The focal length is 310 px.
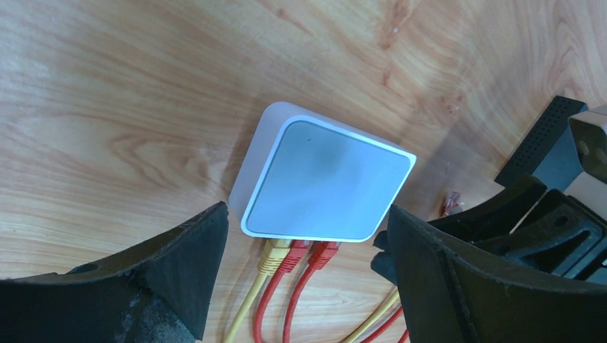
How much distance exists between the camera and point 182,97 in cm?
13.4

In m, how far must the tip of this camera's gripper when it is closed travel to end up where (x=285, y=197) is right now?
0.017

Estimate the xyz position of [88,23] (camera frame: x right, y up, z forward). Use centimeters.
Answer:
(-7.8, 5.3, 10.8)

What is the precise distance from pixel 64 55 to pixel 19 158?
1.73 inches

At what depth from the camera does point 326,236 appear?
19.2cm

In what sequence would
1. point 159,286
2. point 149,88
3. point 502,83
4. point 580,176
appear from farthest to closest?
point 502,83
point 580,176
point 149,88
point 159,286

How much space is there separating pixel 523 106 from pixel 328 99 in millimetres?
212

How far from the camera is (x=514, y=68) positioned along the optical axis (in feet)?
0.796

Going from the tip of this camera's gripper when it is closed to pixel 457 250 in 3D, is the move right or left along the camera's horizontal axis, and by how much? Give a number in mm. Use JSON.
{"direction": "right", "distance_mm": 45}

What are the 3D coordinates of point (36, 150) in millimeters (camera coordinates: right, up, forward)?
(-105, 9, 118)

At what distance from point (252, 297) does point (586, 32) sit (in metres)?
0.354

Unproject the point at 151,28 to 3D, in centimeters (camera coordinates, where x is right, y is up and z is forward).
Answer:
(-6.0, 5.6, 11.7)

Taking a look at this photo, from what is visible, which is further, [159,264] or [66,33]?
[66,33]

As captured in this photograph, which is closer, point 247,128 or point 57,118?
point 57,118

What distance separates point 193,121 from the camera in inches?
5.58

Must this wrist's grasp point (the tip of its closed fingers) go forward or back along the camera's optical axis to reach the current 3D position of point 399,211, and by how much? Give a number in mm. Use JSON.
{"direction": "back", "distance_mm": 18}

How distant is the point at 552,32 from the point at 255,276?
298 mm

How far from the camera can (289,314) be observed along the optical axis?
0.798 ft

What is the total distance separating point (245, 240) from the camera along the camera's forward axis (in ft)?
0.630

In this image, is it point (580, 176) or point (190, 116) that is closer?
point (190, 116)

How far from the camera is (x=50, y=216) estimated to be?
13.1 centimetres

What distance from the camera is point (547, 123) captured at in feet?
0.965

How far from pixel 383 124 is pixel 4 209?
193mm

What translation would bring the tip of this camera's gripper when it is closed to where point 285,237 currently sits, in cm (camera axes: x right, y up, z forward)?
(-1.2, -1.8, 2.5)

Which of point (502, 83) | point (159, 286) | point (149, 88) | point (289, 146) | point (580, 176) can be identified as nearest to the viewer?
point (159, 286)

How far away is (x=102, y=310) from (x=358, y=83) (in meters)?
0.157

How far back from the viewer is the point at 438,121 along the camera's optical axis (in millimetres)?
228
